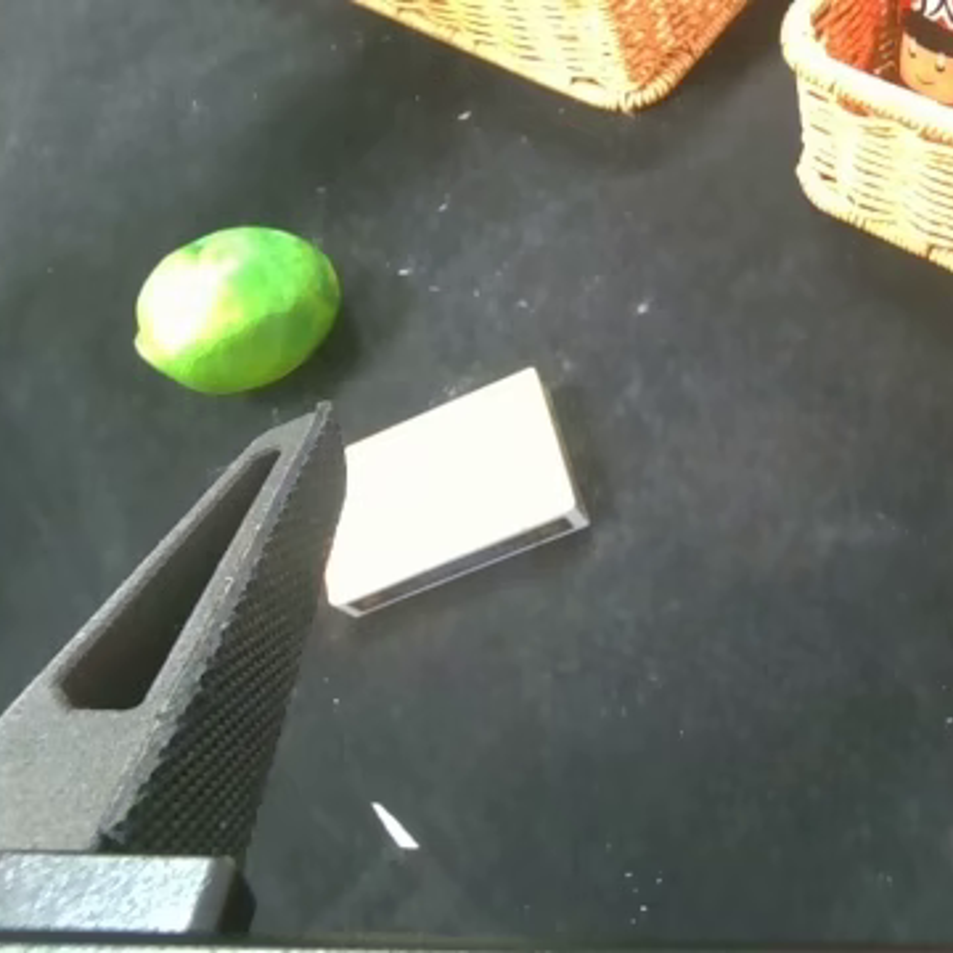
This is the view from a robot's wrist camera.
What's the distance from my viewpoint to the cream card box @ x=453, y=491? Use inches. I'd say 12.3 in.
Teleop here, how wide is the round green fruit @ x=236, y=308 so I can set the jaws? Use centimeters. roughly 8.0 cm
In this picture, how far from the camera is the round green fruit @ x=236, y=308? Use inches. It's about 13.3 in away.
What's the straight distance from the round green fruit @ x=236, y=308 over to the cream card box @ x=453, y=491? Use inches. 4.6 in
